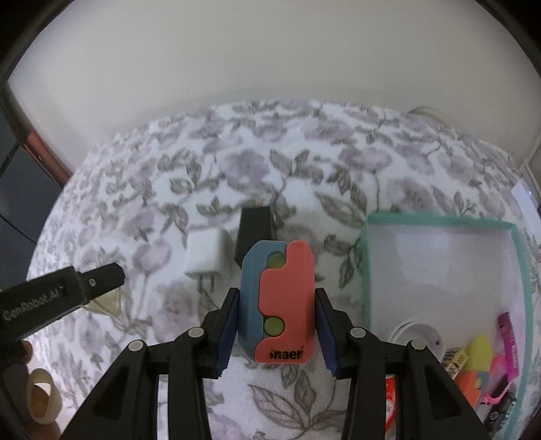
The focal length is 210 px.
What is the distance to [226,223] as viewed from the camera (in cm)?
21.3

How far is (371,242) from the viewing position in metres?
0.172

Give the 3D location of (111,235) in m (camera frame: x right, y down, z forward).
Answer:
(-0.246, -0.005, 0.243)

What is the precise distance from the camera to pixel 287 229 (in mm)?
199

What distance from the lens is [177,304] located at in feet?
0.595

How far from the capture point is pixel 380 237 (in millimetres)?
173

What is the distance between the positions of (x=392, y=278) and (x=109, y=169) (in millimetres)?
549

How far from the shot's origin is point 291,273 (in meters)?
0.107

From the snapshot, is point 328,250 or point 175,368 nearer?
point 175,368

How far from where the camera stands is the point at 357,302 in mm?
157

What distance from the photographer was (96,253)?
23.4 cm

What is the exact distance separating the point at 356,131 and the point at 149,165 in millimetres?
340

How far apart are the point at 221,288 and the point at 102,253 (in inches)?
8.40

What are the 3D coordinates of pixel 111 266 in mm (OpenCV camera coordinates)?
(-117, 20, 114)

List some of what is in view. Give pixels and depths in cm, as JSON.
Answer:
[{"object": "teal-rimmed box", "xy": [440, 222], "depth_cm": 15.0}, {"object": "coral-and-blue case", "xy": [278, 301], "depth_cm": 10.0}]

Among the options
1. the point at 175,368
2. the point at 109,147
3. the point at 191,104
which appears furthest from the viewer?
the point at 109,147

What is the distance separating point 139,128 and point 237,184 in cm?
43.2

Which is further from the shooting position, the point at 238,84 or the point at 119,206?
the point at 238,84
